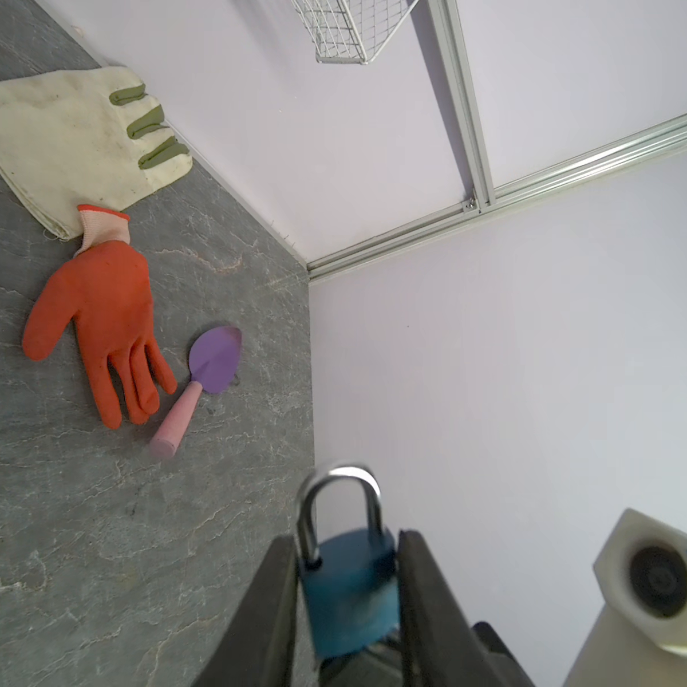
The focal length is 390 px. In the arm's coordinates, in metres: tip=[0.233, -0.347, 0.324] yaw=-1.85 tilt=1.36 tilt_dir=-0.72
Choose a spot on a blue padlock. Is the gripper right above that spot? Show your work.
Blue padlock: at (345, 568)
Going straight down, the gripper lands at: (336, 561)
Offset right in the image ≈ -0.006 m, after correcting for the viewing angle (in raw pixels, the point is right of the landing spot)
Offset up in the image ≈ -0.003 m
Image right, in the arm's axes = (cos(yaw), sin(yaw)) = (cos(-1.85), sin(-1.85)) = (-0.276, -0.961)
Image up, in the arm's axes = (-sin(yaw), cos(yaw)) = (0.961, -0.276)
Move = offset right × image right + offset up × image up = -0.006 × (-0.276, -0.961) + (-0.003) × (0.961, -0.276) = (-0.001, 0.007) m
New position = tip + move = (0.233, -0.347) + (-0.001, 0.007) = (0.232, -0.340) m
Length of the move = √((-0.001)² + 0.007²) = 0.007 m
Lined up (within 0.02 m)? 0.007 < 0.02, so yes
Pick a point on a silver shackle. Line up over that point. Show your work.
Silver shackle: at (322, 476)
Going straight down, the gripper lands at: (336, 561)
Offset right in the image ≈ -0.016 m
Offset up in the image ≈ 0.014 m
Image right, in the arm's axes = (cos(yaw), sin(yaw)) = (cos(-1.85), sin(-1.85)) = (-0.276, -0.961)
Image up, in the arm's axes = (-sin(yaw), cos(yaw)) = (0.961, -0.276)
Move = offset right × image right + offset up × image up = -0.016 × (-0.276, -0.961) + 0.014 × (0.961, -0.276) = (0.018, 0.012) m
New position = tip + move = (0.233, -0.347) + (0.018, 0.012) = (0.251, -0.335) m
Length of the move = √(0.018² + 0.012²) = 0.022 m
Lined up to begin with (within 0.02 m)? 0.022 ≥ 0.02, so no
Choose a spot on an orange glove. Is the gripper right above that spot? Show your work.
Orange glove: at (97, 292)
Going straight down, the gripper lands at: (336, 561)
Offset right in the image ≈ 0.052 m, after correcting for the viewing angle (in raw pixels, the point is left of the landing spot)
Offset up in the image ≈ 0.235 m
Image right, in the arm's axes = (cos(yaw), sin(yaw)) = (cos(-1.85), sin(-1.85)) = (-0.276, -0.961)
Image up, in the arm's axes = (-sin(yaw), cos(yaw)) = (0.961, -0.276)
Move = offset right × image right + offset up × image up = 0.052 × (-0.276, -0.961) + 0.235 × (0.961, -0.276) = (0.211, -0.115) m
New position = tip + move = (0.233, -0.347) + (0.211, -0.115) = (0.444, -0.462) m
Length of the move = √(0.211² + (-0.115)²) = 0.240 m
Lined up (within 0.02 m)? 0.240 ≥ 0.02, so no
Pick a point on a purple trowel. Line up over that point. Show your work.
Purple trowel: at (215, 351)
Going straight down, the gripper lands at: (336, 561)
Offset right in the image ≈ 0.217 m, after correcting for the viewing angle (in raw pixels, the point is left of the landing spot)
Offset up in the image ≈ 0.271 m
Image right, in the arm's axes = (cos(yaw), sin(yaw)) = (cos(-1.85), sin(-1.85)) = (-0.276, -0.961)
Image up, in the arm's axes = (-sin(yaw), cos(yaw)) = (0.961, -0.276)
Move = offset right × image right + offset up × image up = 0.217 × (-0.276, -0.961) + 0.271 × (0.961, -0.276) = (0.201, -0.283) m
New position = tip + move = (0.233, -0.347) + (0.201, -0.283) = (0.434, -0.630) m
Length of the move = √(0.201² + (-0.283)²) = 0.347 m
Lined up to begin with (within 0.02 m)? 0.347 ≥ 0.02, so no
